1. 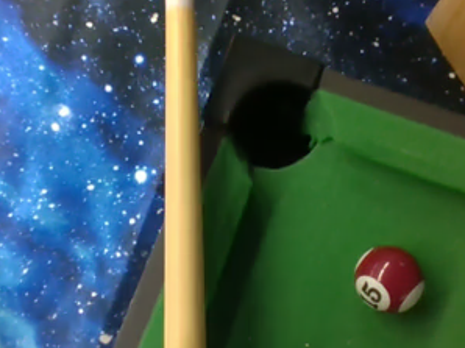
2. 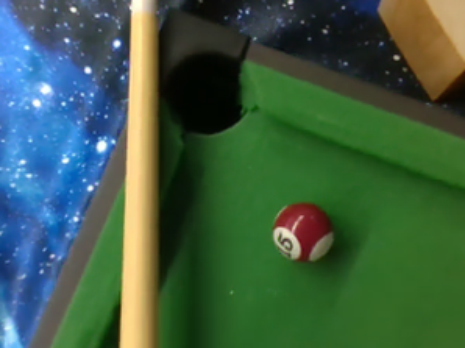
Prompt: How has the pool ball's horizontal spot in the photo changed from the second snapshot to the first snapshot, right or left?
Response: right

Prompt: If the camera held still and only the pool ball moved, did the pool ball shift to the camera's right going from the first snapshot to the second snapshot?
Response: no

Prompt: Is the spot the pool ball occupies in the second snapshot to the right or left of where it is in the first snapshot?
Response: left

